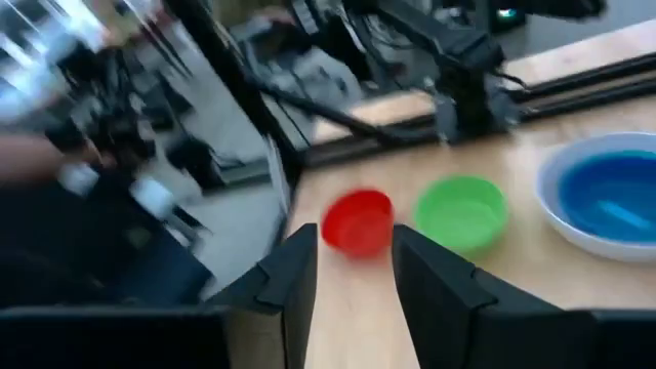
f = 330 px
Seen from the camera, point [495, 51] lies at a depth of 482 mm.
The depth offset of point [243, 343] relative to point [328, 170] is -658 mm.
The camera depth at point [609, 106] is 503 mm.
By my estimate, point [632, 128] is 462 mm from the camera.
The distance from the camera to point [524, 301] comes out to 61 mm.
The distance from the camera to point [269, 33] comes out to 2219 mm.
